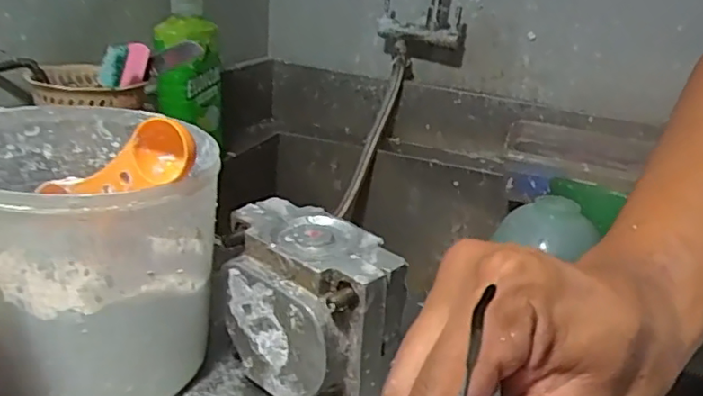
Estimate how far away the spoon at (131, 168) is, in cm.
34.4
